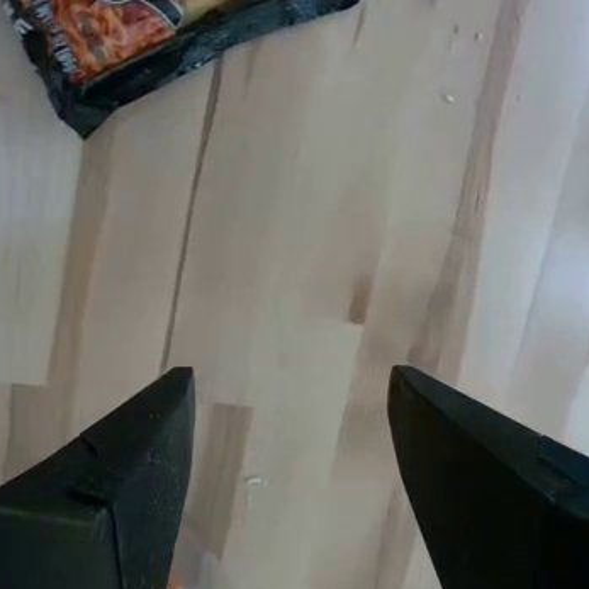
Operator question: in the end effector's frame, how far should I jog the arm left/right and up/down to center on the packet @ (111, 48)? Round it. Left by 6 cm, up by 7 cm.
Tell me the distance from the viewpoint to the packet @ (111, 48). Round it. 18 cm.
